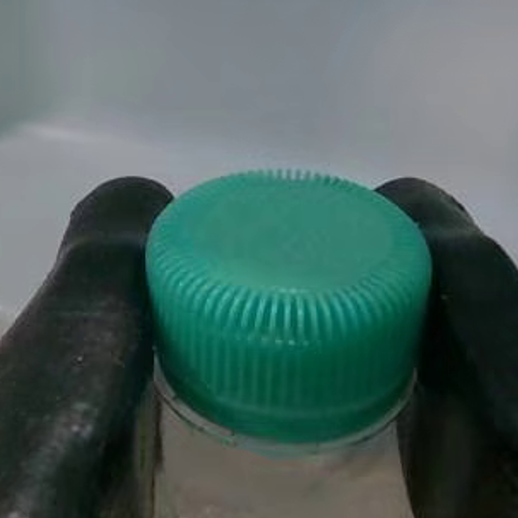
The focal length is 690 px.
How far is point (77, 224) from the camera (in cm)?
7.9
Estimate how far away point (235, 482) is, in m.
0.073
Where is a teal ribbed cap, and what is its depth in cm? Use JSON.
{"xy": [291, 277], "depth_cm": 6.5}
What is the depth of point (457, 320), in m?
0.065
